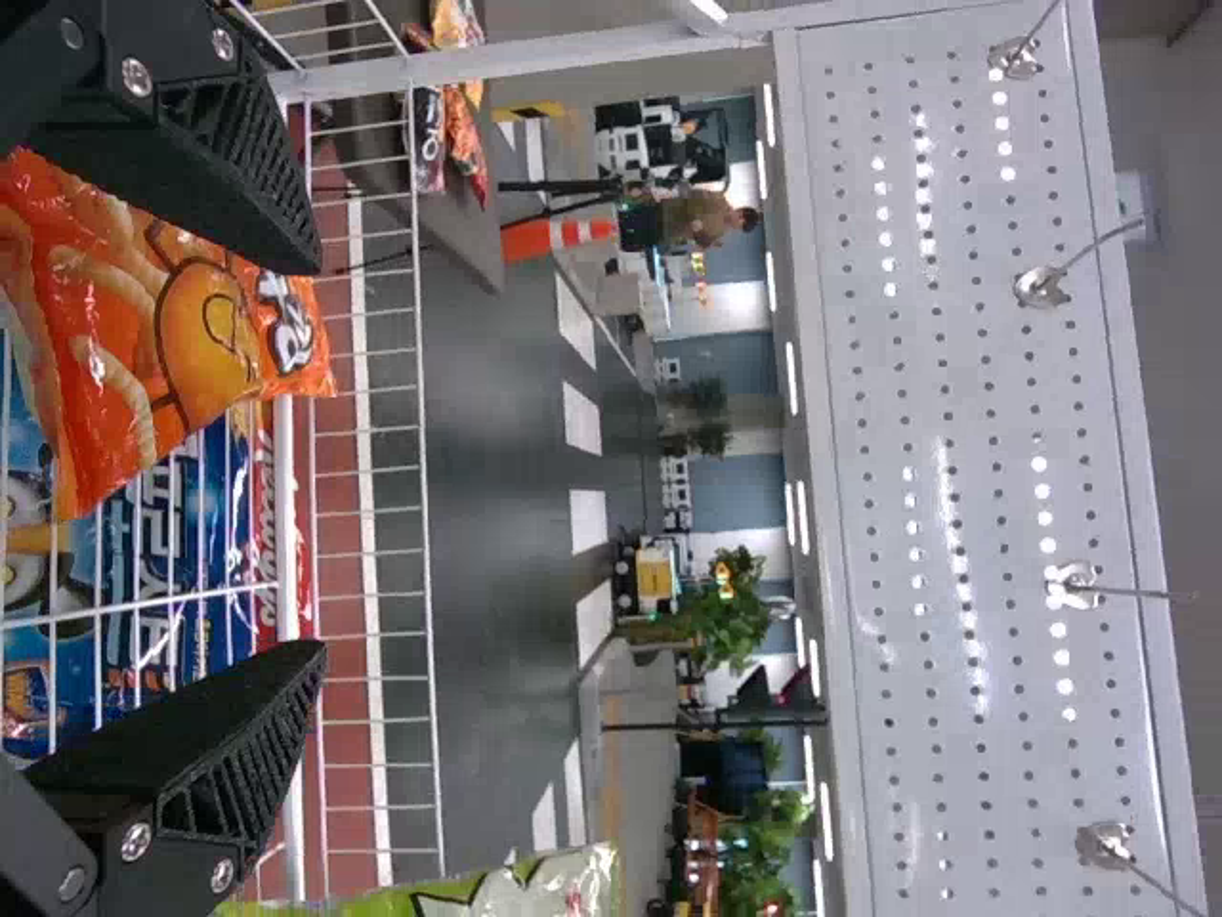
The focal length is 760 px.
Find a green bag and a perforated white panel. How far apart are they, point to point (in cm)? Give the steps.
Green bag: at (556, 885), depth ≈ 44.5 cm
Perforated white panel: at (974, 480), depth ≈ 44.6 cm
Difference in the image plane ≈ 34.7 cm
Depth difference = 44.6 - 44.5 = 0.1 cm
Total distance = √(difference in the image plane² + depth difference²) = √(34.7² + 0.1²) = 34.7 cm
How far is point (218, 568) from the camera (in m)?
0.499
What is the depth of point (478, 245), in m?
1.608
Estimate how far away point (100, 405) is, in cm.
28.9
